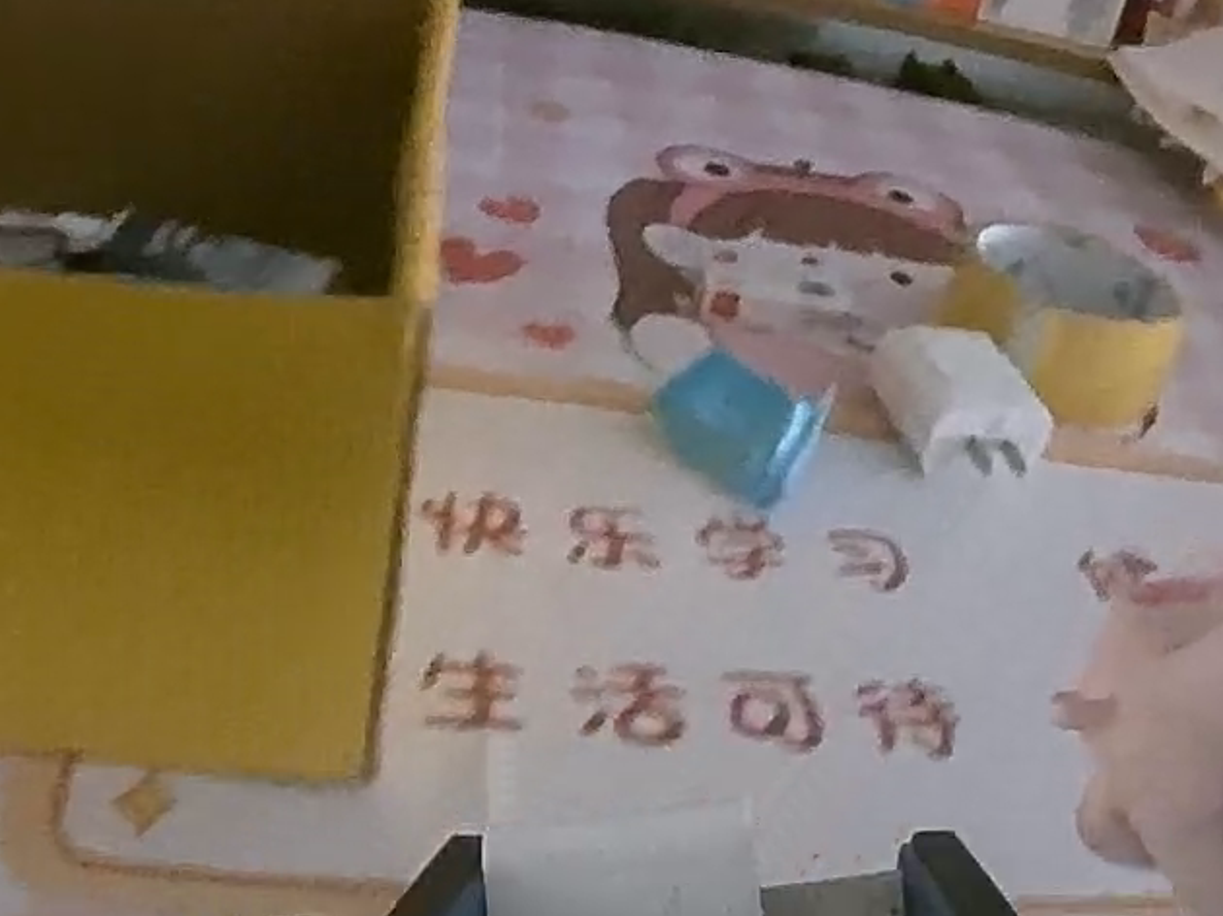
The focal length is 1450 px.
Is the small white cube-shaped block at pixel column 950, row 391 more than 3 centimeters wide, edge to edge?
yes

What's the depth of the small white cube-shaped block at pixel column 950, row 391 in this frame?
About 454 millimeters from the camera.

